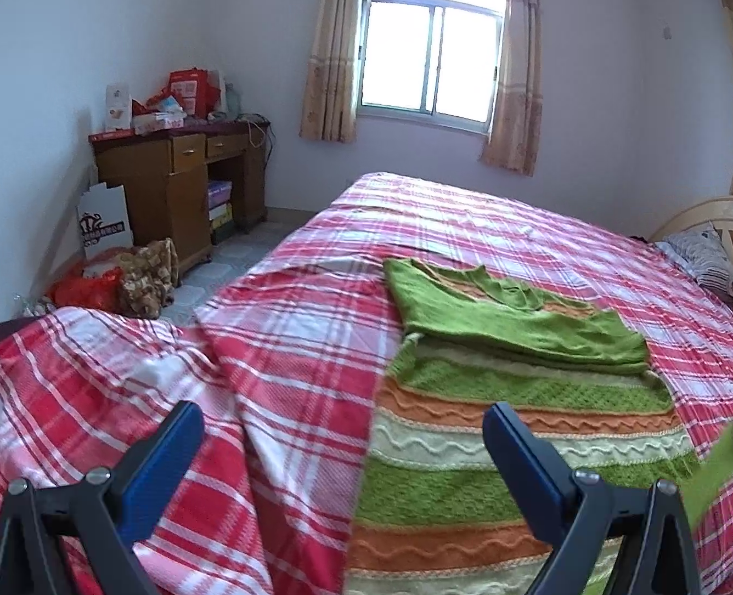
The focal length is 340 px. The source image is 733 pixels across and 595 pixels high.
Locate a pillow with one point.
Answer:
(707,259)

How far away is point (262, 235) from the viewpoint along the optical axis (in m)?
2.154

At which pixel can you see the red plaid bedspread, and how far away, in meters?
(268, 374), 0.284 meters

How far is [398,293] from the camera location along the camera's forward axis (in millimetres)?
406

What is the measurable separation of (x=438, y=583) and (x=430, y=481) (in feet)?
0.258

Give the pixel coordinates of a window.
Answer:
(433, 61)

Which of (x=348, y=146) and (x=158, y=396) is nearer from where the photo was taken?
(x=158, y=396)

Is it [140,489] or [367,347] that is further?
[367,347]

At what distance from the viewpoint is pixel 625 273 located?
0.764 m

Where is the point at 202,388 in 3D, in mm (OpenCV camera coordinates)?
(-137, 76, 251)

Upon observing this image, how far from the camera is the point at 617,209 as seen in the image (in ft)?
6.476

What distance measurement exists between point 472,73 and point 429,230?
192.6 cm

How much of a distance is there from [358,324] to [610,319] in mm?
426

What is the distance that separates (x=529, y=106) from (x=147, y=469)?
2.438m

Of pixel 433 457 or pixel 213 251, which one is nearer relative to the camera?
pixel 433 457

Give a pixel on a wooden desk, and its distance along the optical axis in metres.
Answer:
(180, 182), 1.349 metres

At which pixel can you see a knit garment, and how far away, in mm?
[460,483], 217 mm

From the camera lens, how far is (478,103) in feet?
6.505

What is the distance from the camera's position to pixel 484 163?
6.866ft

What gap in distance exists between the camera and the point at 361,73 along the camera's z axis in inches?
76.97

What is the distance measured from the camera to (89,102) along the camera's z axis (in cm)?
105.6

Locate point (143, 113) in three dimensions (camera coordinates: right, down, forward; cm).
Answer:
(-119.1, -103.3, 134.5)
